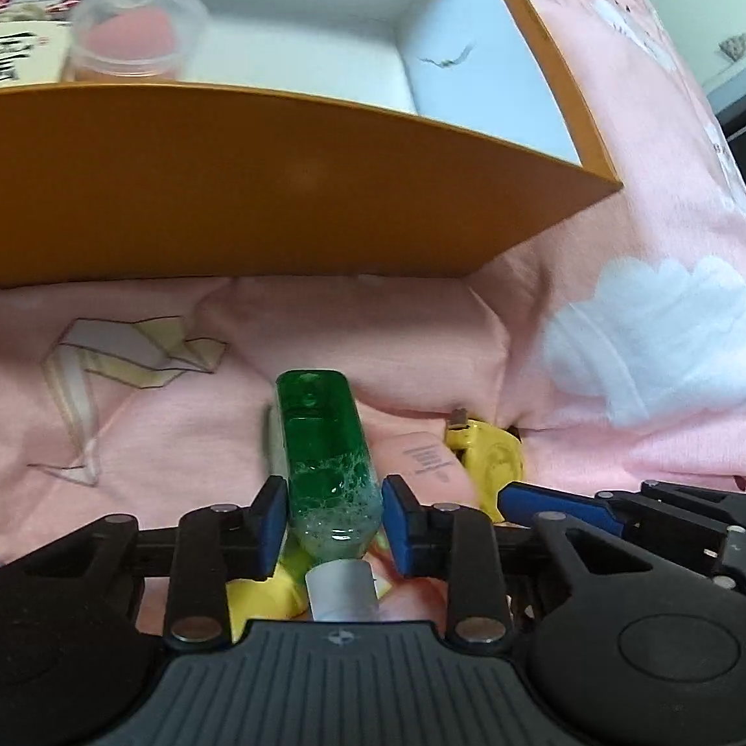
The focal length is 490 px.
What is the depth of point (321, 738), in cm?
4.3
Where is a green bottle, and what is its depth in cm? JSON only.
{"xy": [332, 483], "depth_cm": 15.2}
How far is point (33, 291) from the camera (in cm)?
17.0
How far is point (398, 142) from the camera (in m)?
0.130
